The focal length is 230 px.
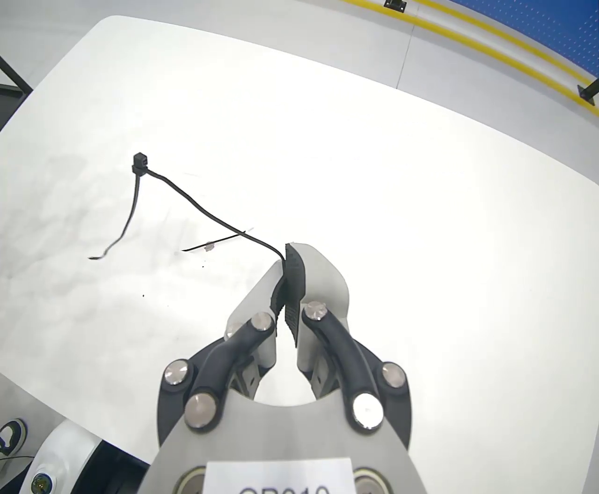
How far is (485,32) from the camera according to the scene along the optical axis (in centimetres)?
130.8

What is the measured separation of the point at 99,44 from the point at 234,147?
357 mm

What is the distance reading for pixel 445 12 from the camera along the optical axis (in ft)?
4.32

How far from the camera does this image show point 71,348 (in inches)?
9.41

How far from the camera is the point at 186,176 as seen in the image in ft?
1.00

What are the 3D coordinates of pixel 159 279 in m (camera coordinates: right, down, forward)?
(-0.160, 0.043, 0.267)

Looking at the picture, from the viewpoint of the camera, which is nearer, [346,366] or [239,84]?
[346,366]

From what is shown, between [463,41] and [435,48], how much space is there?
25.8 cm

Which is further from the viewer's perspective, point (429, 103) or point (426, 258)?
point (429, 103)

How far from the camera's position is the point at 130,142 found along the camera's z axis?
0.32m

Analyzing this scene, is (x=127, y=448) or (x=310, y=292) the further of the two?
(x=127, y=448)

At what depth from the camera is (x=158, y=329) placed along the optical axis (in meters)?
0.25

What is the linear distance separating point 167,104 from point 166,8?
5.410 ft

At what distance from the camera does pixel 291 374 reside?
245 mm

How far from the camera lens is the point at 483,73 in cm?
129.5

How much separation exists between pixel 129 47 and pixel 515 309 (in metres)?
0.74

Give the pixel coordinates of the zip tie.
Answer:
(196, 205)

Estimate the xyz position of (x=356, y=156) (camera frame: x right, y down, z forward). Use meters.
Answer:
(0.095, -0.129, 0.328)
